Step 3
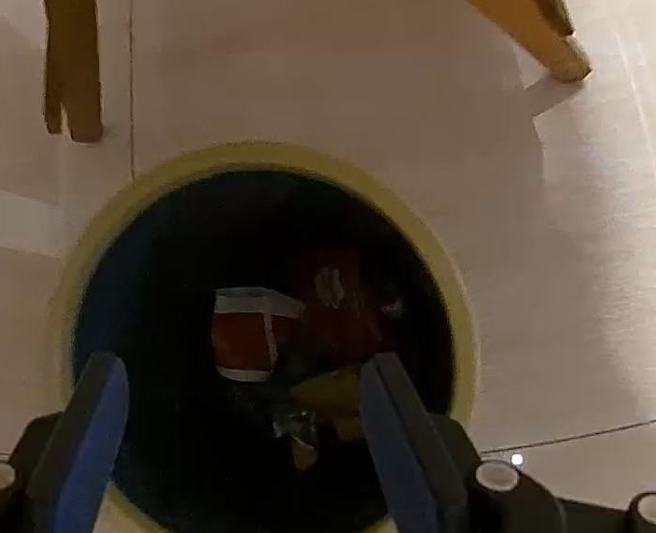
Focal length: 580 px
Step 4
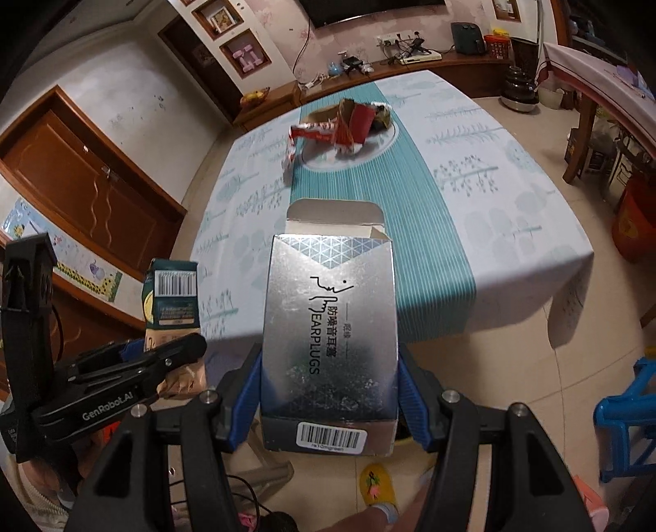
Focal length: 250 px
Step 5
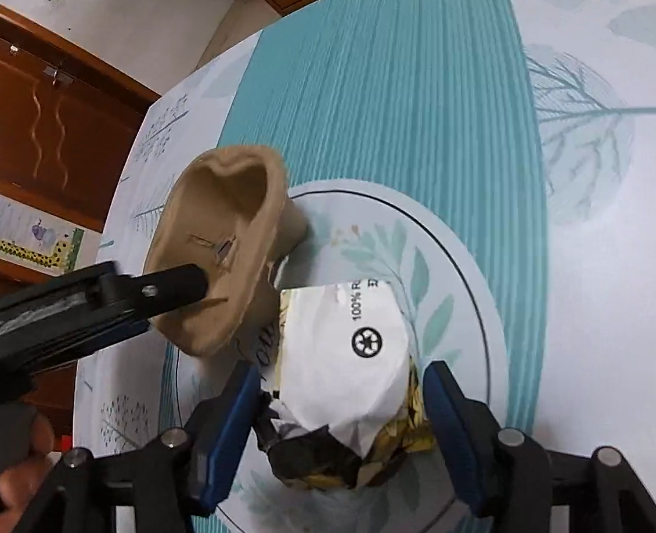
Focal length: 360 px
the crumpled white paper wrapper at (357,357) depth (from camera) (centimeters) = 10
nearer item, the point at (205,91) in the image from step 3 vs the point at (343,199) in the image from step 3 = point at (343,199) in the image from step 3
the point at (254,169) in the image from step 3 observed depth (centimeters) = 30
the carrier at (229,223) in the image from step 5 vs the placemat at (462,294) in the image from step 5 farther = carrier
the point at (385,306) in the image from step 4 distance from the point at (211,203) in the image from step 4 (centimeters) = 54
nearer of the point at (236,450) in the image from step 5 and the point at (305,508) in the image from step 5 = point at (236,450) in the image from step 5
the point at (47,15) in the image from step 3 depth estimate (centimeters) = 31
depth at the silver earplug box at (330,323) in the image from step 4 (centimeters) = 11
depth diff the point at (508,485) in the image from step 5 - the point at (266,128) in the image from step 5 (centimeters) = -17
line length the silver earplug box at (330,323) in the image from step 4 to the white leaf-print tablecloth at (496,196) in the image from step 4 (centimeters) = 29
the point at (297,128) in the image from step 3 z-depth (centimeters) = 54
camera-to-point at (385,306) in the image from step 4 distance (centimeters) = 11
